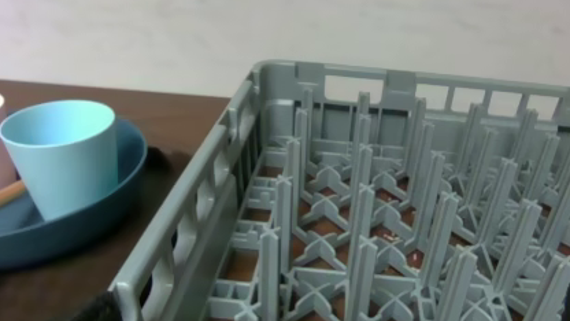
(1) Looking at this photo, is the spot at (292, 161) or the spot at (487, 19) farther from where the picture was taken?
Solution: spot at (487, 19)
(2) Checking: how far is the spot at (432, 32) from my camera right now? Report lengths in millimetres. Leave out the unit.
Solution: 546
(3) Can you tell if the spot at (437, 173) is more than 200 mm away from the camera?
Solution: yes
(4) Distance, the spot at (102, 199) to the spot at (432, 32)? Report lengths in millimetres. Leave out the unit.
Solution: 427
(5) Can you tell how far the spot at (0, 183) is from the camera? Report lengths in millimetres. Leave out the unit.
Solution: 379
(6) How far apart, point to point, are the spot at (158, 236) and the spot at (292, 161)? Report lengths in millimetres. Leave out the unit.
Solution: 151
(7) Which is at less depth: the spot at (102, 199) or the spot at (158, 236)?
Solution: spot at (158, 236)
